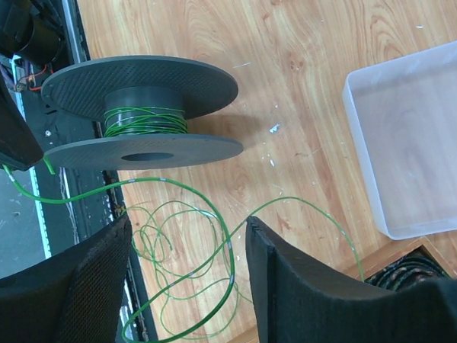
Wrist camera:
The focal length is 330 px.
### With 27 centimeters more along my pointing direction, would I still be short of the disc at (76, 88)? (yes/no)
No.

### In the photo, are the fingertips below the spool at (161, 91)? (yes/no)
Yes.

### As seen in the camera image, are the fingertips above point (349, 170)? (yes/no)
No.

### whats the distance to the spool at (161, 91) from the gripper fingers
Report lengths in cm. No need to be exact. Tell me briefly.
19 centimeters from the fingertips.

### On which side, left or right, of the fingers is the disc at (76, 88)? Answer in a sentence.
Pretty sure it's left.

